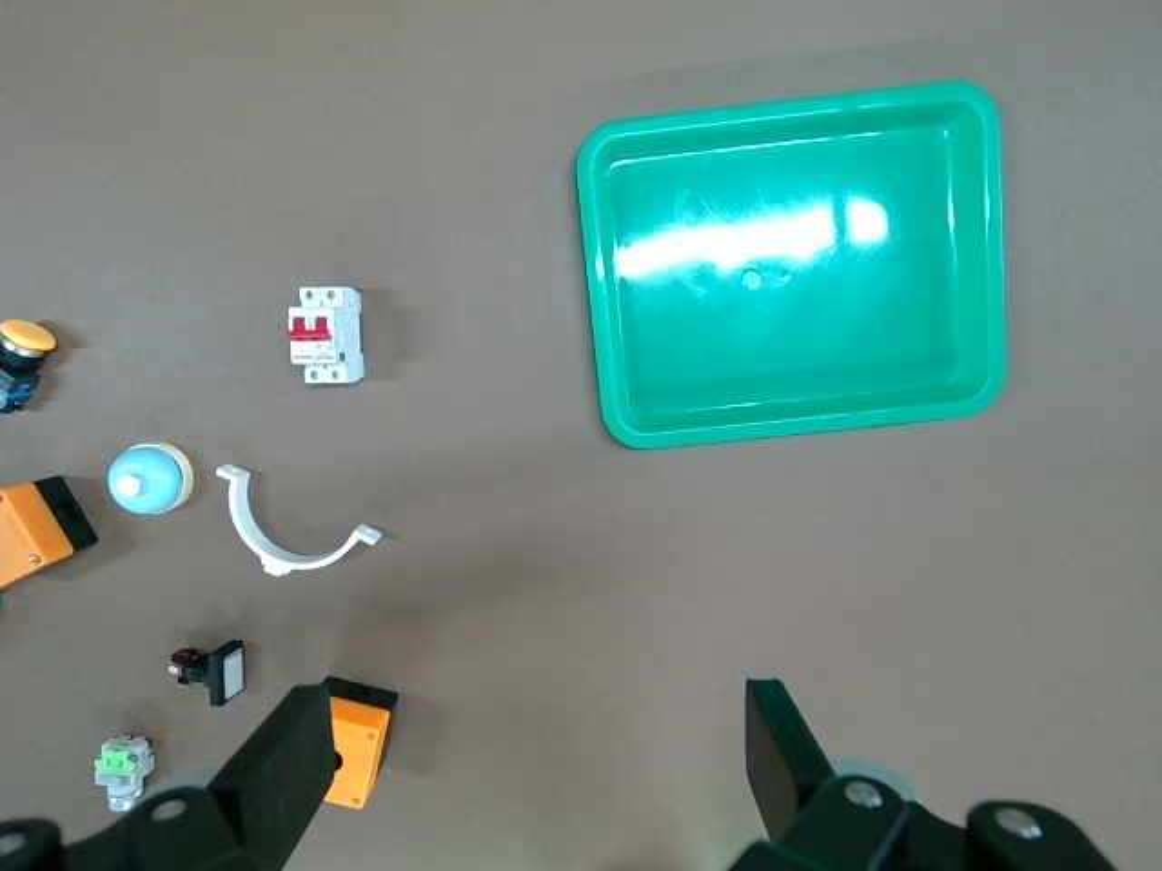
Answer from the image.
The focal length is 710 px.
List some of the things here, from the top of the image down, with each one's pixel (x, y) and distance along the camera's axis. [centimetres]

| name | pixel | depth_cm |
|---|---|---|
| green plastic tray | [828, 264] | 59.1 |
| white circuit breaker | [325, 325] | 55.2 |
| yellow push button switch | [31, 338] | 59.5 |
| blue round button | [157, 478] | 60.6 |
| orange and black box | [42, 523] | 60.4 |
| white curved plastic handle | [275, 559] | 62.6 |

